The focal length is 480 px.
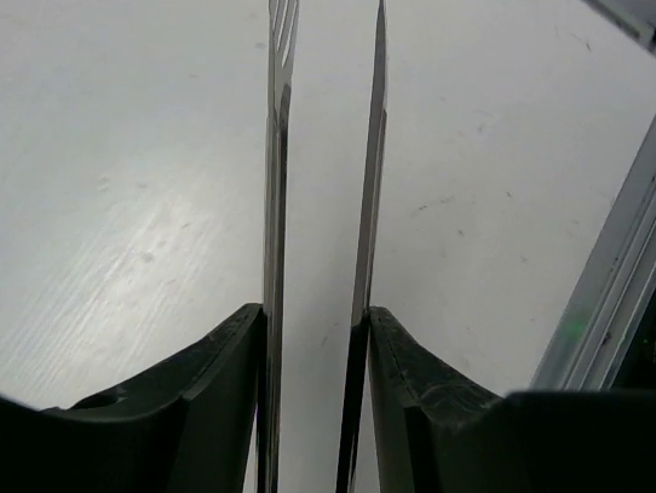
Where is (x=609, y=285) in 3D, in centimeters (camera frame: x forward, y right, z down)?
(37.6, 22.6, 3.1)

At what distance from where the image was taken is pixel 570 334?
36.3 cm

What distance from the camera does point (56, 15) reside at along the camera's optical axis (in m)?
0.31

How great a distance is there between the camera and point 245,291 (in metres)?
0.32

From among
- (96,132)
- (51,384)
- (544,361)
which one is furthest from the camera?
(544,361)

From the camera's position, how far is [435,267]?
34.4cm

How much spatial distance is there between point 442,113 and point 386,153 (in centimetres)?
5.5

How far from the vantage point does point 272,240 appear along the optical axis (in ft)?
1.06

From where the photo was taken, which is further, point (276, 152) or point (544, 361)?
point (544, 361)

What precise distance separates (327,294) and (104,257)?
14.6 cm

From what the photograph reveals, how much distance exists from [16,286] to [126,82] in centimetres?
14.6

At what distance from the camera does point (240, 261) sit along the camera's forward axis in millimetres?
317

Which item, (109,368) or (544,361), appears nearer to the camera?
(109,368)

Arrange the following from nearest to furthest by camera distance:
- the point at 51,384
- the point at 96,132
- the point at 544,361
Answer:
1. the point at 51,384
2. the point at 96,132
3. the point at 544,361

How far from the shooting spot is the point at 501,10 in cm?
37.7

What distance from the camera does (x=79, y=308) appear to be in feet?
0.97

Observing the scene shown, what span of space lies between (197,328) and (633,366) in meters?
0.33

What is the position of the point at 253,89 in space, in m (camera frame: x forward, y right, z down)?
(0.331, -0.051, -0.108)

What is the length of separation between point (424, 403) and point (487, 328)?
0.972 ft

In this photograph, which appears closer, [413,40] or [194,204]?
[194,204]

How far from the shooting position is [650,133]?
0.40 m

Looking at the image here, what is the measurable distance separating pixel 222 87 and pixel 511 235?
0.24 meters

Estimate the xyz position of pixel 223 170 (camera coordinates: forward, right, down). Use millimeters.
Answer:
(321, -70, -51)
